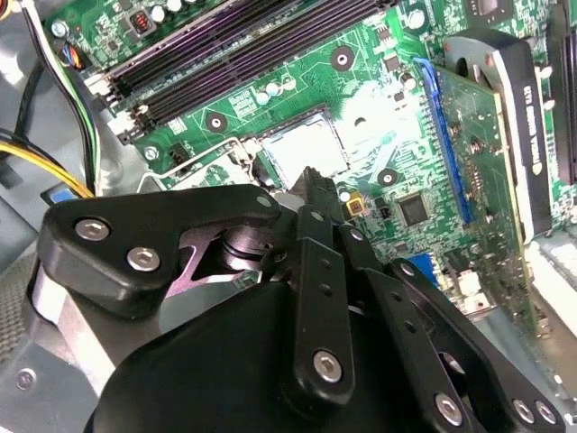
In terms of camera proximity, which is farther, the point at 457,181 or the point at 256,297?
the point at 457,181

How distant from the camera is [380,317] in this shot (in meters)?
0.09

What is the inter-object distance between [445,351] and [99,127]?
20.8 cm

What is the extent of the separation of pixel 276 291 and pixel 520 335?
18.5cm

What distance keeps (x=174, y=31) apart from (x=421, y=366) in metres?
0.17

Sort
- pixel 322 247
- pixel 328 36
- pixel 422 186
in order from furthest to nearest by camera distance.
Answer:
pixel 422 186 > pixel 328 36 > pixel 322 247

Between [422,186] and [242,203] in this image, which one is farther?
[422,186]

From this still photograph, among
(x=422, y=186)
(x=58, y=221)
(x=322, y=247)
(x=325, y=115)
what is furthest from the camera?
(x=422, y=186)

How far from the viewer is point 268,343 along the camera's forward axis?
7.0 centimetres

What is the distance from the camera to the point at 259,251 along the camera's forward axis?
0.376 feet

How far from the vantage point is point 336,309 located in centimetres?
7.8

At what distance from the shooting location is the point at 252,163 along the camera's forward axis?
0.691 feet

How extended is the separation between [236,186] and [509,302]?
0.18m

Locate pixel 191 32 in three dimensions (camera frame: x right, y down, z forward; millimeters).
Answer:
(-45, -86, 167)

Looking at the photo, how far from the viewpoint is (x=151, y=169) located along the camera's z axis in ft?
0.70

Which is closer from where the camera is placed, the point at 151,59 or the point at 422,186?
the point at 151,59

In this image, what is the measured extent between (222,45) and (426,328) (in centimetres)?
15.5

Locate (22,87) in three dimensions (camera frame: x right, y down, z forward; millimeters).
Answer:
(-148, -71, 197)

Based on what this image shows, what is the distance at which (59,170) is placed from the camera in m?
0.18

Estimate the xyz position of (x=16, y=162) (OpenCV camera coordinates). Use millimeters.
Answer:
(-170, -32, 221)

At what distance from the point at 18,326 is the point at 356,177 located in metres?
0.18

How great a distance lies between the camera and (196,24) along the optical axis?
0.544 ft

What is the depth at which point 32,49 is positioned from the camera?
187 mm
